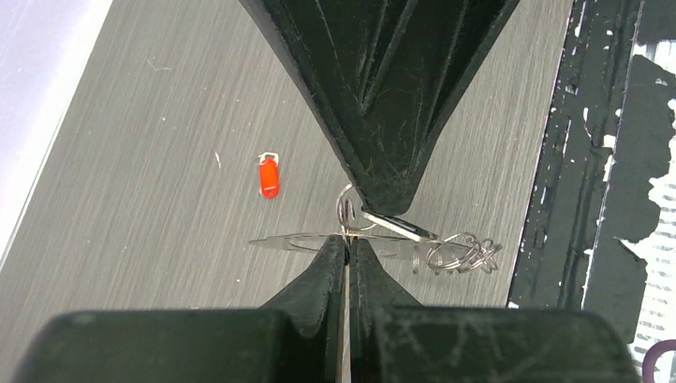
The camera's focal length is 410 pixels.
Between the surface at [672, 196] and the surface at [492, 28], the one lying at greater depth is the surface at [672, 196].
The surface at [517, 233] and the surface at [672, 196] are 13.1 cm apart.
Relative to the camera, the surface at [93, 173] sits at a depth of 61.1 cm.
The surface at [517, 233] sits 37.7 cm from the camera.
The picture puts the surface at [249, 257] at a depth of 47.8 cm.
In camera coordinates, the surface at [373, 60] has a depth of 9.4 cm.
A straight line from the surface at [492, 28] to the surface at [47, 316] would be 68.8 cm long.
